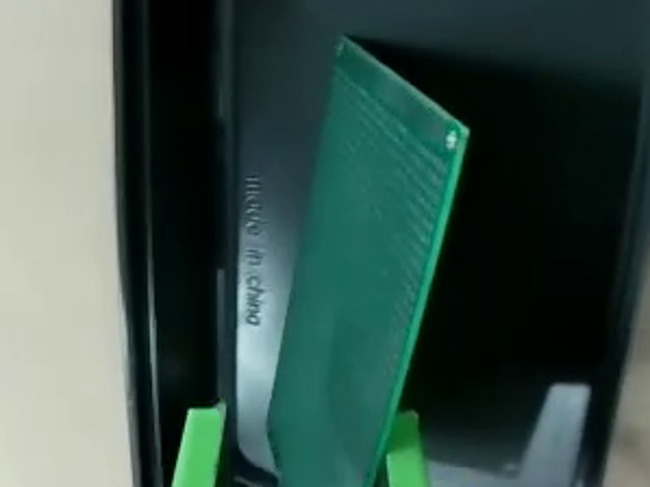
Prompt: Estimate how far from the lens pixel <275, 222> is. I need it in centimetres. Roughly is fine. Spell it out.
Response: twenty-one centimetres

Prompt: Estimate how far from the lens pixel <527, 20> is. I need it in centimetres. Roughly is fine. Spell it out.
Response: sixteen centimetres

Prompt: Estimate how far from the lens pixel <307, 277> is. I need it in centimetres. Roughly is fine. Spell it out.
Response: nineteen centimetres

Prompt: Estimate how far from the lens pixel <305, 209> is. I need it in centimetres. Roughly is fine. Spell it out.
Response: twenty centimetres

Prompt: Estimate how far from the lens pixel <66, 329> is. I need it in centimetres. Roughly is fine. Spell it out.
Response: twenty-nine centimetres

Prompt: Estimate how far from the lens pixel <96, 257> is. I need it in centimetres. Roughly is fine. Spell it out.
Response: twenty-seven centimetres

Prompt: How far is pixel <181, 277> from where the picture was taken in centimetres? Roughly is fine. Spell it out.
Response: twenty-one centimetres

